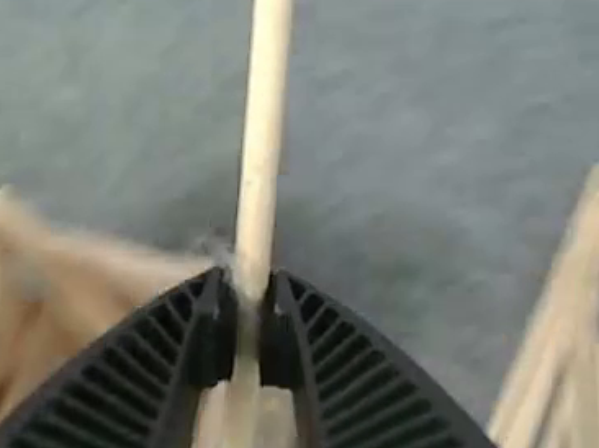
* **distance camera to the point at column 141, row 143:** 45.0 cm
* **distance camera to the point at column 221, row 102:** 45.4 cm
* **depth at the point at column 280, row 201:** 42.0 cm
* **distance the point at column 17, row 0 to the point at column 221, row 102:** 18.1 cm
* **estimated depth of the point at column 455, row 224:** 40.0 cm
